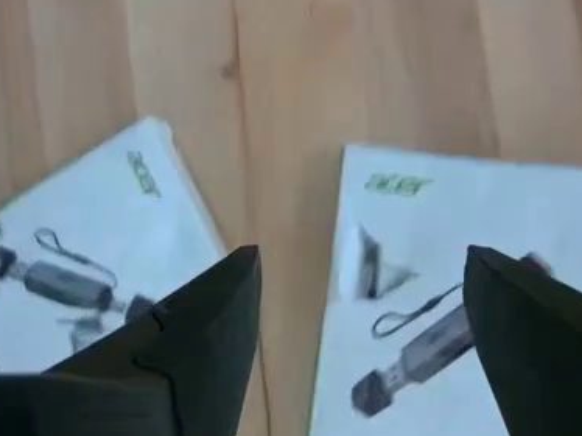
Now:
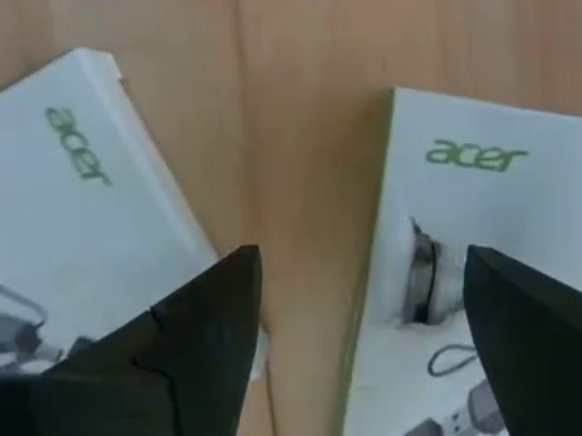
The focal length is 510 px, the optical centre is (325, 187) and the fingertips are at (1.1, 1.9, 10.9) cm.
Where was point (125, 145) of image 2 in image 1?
[171, 174]
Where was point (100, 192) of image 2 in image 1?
[154, 202]
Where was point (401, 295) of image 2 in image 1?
[354, 279]
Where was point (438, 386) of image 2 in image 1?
[380, 345]
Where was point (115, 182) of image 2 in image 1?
[164, 196]
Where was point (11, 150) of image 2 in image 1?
[106, 176]
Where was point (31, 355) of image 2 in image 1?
[107, 308]
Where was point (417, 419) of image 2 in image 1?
[366, 370]
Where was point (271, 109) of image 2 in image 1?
[264, 157]
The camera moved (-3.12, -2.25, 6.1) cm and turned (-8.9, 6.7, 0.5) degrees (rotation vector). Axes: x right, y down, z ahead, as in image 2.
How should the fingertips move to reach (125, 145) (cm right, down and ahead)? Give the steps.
In image 1: (171, 174)
Lens distortion: small
Corrected for the turn = (171, 174) rotated by (8.9, -6.7, -0.5) degrees = (99, 93)
Disparity in y = 93 − 145 = -52 px
Pixels from centre = 93 − 187 = -94 px
Depth = (focal length × move down − pixels from centre × move ahead) ÷ disparity = (510 × (-2.25) − (-94) × 6.1) ÷ (-52) = (-1147.5 − (-573.4)) ÷ (-52) = -574.1 ÷ (-52) = 11.0 cm
Right of the camera = (x − centre x) × depth ÷ focal length = (125 − 325) × 11.0 ÷ 510 = -4.3 cm
Down from the camera = (y − centre y) × depth ÷ focal length = (145 − 187) × 11.0 ÷ 510 = -0.9 cm
From the fingertips = (right, down, depth) − fingertips = (-4.3, -0.9, 11.0) − (1.1, 1.9, 10.9) = (-5.4, -2.8, 0.1) cm
Is that point where the fingertips would close? no
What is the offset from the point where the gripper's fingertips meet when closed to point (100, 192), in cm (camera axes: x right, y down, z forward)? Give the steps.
In image 1: (154, 202)
Lens distortion: small
Corrected for the turn = (154, 202) rotated by (8.9, -6.7, -0.5) degrees = (83, 123)
Disparity in y = 123 − 192 = -69 px
Pixels from centre = 123 − 187 = -64 px
Depth = (focal length × move down − pixels from centre × move ahead) ÷ disparity = (510 × (-2.25) − (-64) × 6.1) ÷ (-69) = (-1147.5 − (-390.4)) ÷ (-69) = -757.1 ÷ (-69) = 11.0 cm
Right of the camera = (x − centre x) × depth ÷ focal length = (100 − 325) × 11.0 ÷ 510 = -4.9 cm
Down from the camera = (y − centre y) × depth ÷ focal length = (192 − 187) × 11.0 ÷ 510 = 0.1 cm
From the fingertips = (right, down, depth) − fingertips = (-4.9, 0.1, 11.0) − (1.1, 1.9, 10.9) = (-6.0, -1.8, 0.1) cm
Is that point where the fingertips would close? no
